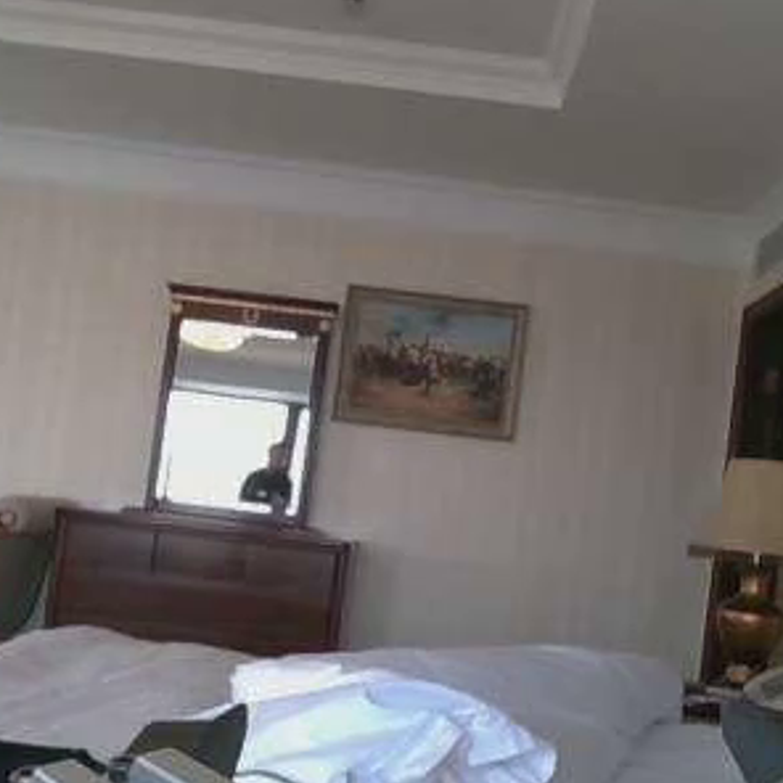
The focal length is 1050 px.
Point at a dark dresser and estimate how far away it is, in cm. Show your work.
Pixel: (146, 575)
Endpoints: (54, 565), (343, 599)
Size in the image = sqrt((343 - 54)^2 + (599 - 565)^2) = 291 px
Physical size ≈ 111.5 cm
Distance = focal length * physical size / size in the image = 1050 * 111.5 / 291 = 402.3 cm
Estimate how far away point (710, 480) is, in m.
4.439
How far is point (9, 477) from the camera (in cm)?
441.9
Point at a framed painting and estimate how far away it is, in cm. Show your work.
Pixel: (429, 363)
Endpoints: (342, 352), (518, 373)
Size in the image = sqrt((518 - 342)^2 + (373 - 352)^2) = 177 px
Physical size ≈ 75.4 cm
Distance = focal length * physical size / size in the image = 1050 * 75.4 / 177 = 447.3 cm
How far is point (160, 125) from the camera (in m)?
4.149
